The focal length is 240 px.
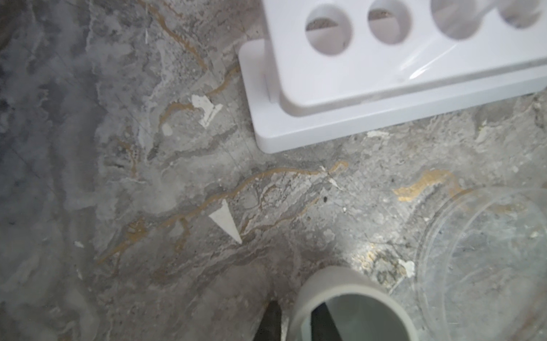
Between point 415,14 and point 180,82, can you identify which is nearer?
point 415,14

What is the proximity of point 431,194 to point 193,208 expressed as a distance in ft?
0.385

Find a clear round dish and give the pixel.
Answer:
(512, 277)

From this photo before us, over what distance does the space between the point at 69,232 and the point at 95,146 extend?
0.118ft

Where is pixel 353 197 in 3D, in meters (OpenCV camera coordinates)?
(0.040, 0.013, 0.116)

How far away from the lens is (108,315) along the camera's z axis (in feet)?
0.368

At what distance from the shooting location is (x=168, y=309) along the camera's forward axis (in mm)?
113

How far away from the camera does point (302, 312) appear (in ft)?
0.265

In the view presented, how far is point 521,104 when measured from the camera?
0.120 meters

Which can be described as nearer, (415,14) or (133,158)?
(415,14)

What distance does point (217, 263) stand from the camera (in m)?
0.114

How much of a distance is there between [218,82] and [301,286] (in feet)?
0.320

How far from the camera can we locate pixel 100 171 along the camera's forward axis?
0.112 meters

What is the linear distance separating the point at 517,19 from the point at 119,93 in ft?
0.489

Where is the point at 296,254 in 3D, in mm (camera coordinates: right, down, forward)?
(11, 38, 115)

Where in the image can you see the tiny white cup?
[331, 276]

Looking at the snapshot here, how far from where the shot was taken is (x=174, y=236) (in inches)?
4.46

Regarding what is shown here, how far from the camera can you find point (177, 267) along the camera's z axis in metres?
0.113
